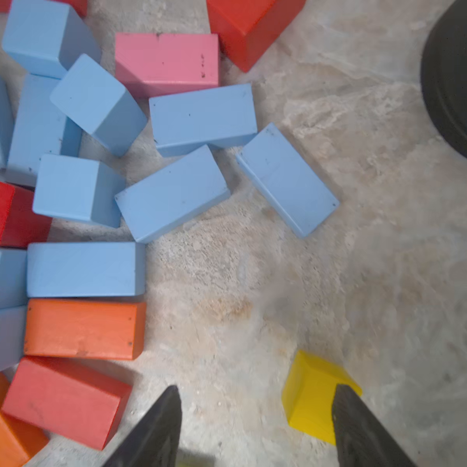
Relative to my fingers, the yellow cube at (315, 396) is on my right.
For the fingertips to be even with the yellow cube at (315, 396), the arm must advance 26 millimeters.
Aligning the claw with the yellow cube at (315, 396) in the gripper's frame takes 29 millimeters to the right and 36 millimeters down.
